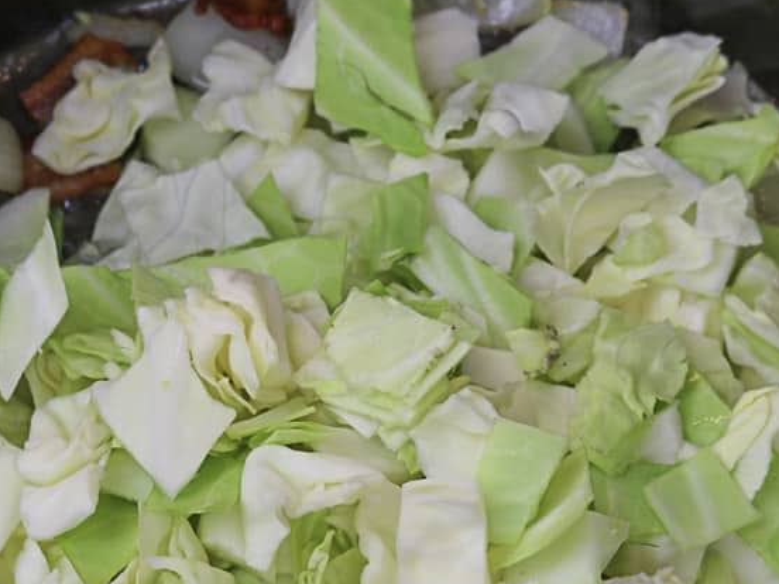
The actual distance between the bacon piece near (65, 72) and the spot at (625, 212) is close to 4.3in.
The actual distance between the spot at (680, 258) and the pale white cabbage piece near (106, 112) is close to 4.3in.
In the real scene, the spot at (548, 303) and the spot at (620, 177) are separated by 1.1in, point to point.
